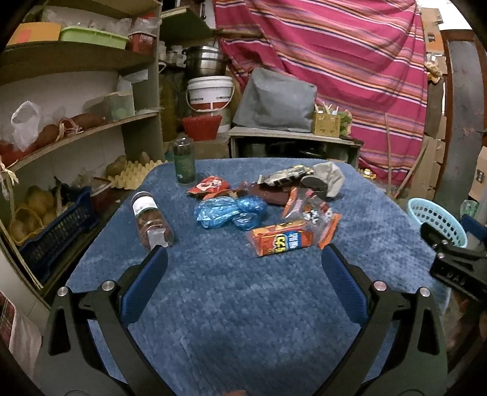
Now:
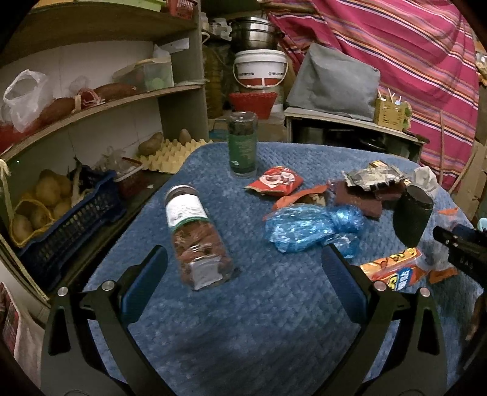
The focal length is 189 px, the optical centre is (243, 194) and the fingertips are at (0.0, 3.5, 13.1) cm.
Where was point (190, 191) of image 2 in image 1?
[147, 194]
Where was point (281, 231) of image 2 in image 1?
[203, 214]
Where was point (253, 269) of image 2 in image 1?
[187, 238]
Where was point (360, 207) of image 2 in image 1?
[266, 197]
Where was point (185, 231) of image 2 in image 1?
[144, 216]
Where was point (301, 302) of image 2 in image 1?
[216, 254]
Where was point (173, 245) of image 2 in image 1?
[137, 225]
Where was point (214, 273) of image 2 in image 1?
[162, 239]
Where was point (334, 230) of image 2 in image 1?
[239, 211]
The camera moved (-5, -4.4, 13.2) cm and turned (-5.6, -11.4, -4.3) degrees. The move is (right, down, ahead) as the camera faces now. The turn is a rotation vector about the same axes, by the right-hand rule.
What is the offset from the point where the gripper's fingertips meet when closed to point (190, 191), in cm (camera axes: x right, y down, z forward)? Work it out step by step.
Match in image 1: (147, 194)
Lens distortion: small
Without the rotation = (147, 194) rotated by (5.6, 11.4, 4.3) degrees = (191, 171)
Shift in y = 171 − 191 = -20 px
Pixels from centre = 171 − 194 = -23 px
Depth = (focal length × move down − pixels from centre × move ahead) ÷ shift = (189 × (-4.4) − (-23) × 13.2) ÷ (-20) = (-831.6 − (-303.6)) ÷ (-20) = -528 ÷ (-20) = 26.4 cm
Right of the camera ≈ -7.7 cm
Down from the camera ≈ -0.4 cm
Offset = (right, down, depth) − fingertips = (-7.7, -0.4, 26.4) − (0.0, 3.5, 13.1) = (-7.7, -3.9, 13.3) cm
Is that point where the fingertips would close? no
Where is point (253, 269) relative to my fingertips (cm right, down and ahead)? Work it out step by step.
Match in image 1: (187, 238)
Lens distortion: small
Without the rotation = (187, 238) rotated by (5.6, 11.4, 4.3) degrees = (224, 215)
Shift in y = 215 − 269 = -54 px
Pixels from centre = 215 − 194 = 21 px
Depth = (focal length × move down − pixels from centre × move ahead) ÷ shift = (189 × (-4.4) − 21 × 13.2) ÷ (-54) = (-831.6 − 277.2) ÷ (-54) = -1108.8 ÷ (-54) = 20.5 cm
Right of the camera ≈ 1.2 cm
Down from the camera ≈ 8.7 cm
Offset = (right, down, depth) − fingertips = (1.2, 8.7, 20.5) − (0.0, 3.5, 13.1) = (1.2, 5.2, 7.4) cm
Is that point where the fingertips would close? no
